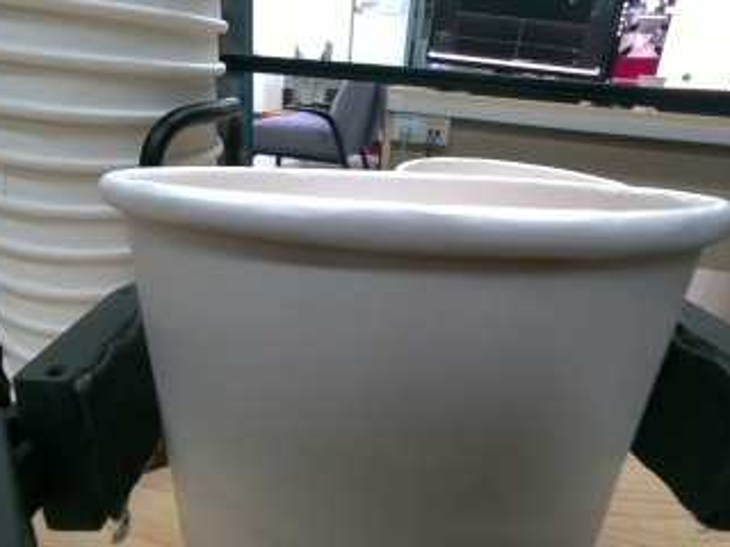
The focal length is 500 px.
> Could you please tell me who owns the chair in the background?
I'm afraid the photo can't tell me who owns the chair.
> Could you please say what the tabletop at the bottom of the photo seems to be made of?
It seems to be made of light-coloured wood.
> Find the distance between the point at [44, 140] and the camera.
Estimated at 13.4 cm.
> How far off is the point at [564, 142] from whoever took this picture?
About 145.3 cm from the camera.
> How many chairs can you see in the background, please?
One chair.
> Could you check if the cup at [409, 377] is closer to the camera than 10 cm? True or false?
true
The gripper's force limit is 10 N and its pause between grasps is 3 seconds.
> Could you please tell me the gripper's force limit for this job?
The gripper's force limit is 10 N.
